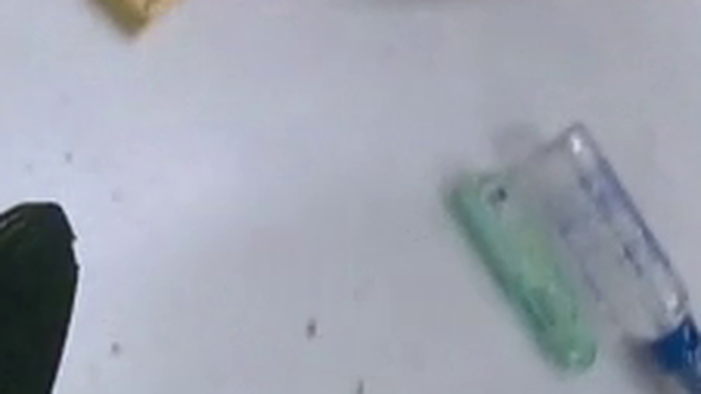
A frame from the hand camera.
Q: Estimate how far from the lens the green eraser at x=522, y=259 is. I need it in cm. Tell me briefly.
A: Estimated at 47.2 centimeters.
